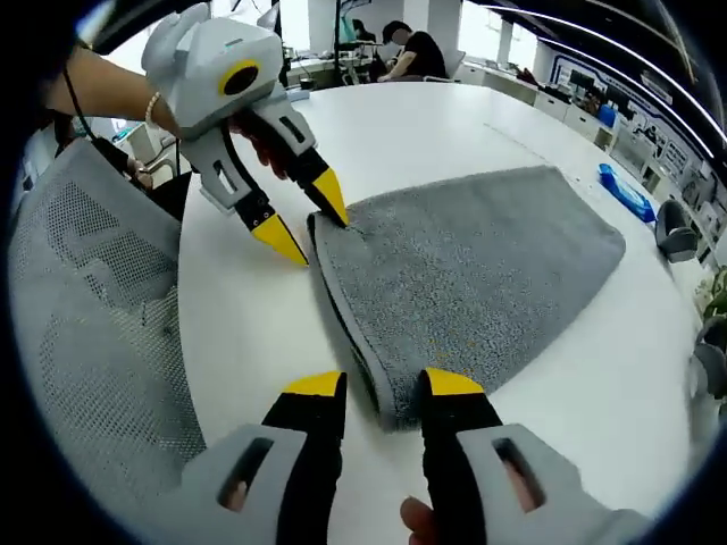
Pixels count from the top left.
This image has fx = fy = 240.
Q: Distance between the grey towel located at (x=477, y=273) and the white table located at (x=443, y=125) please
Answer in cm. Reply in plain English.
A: Straight-line distance, the grey towel located at (x=477, y=273) to the white table located at (x=443, y=125): 34.1cm.
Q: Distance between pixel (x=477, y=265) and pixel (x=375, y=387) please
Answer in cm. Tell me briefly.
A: Straight-line distance, pixel (x=477, y=265) to pixel (x=375, y=387): 11.1cm.
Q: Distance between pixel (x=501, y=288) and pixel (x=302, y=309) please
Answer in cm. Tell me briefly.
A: Straight-line distance, pixel (x=501, y=288) to pixel (x=302, y=309): 13.9cm.
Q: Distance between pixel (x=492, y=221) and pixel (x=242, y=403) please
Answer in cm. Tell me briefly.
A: Straight-line distance, pixel (x=492, y=221) to pixel (x=242, y=403): 23.7cm.
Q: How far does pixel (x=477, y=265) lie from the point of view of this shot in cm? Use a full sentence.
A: By my estimate, pixel (x=477, y=265) is 16.6cm from the camera.
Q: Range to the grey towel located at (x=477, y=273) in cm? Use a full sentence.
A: Seen from the camera, the grey towel located at (x=477, y=273) lies at a depth of 16.1cm.
